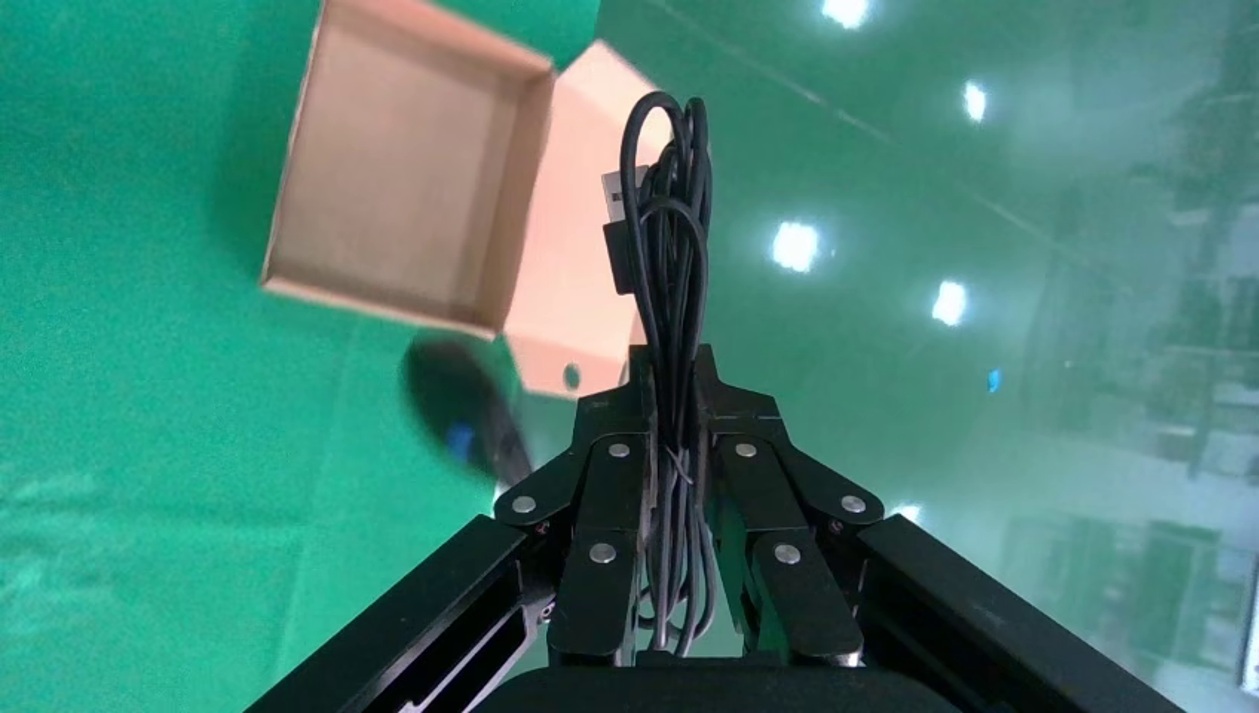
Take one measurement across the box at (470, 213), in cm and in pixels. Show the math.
True span ≈ 24.2 cm
Edge pixels: (444, 327), (510, 42)
Apparent span = √((510 − 444)² + (327 − 42)²) = 293 px
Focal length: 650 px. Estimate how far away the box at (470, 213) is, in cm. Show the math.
Depth = focal length × true span / apparent span = 650 × 24.2 / 293 = 53.7 cm
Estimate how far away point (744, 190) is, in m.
0.73
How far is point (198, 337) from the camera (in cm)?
45.7
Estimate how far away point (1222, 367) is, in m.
1.69
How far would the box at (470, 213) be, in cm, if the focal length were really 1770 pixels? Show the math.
Depth = focal length × true span / apparent span = 1770 × 24.2 / 293 = 146.2 cm
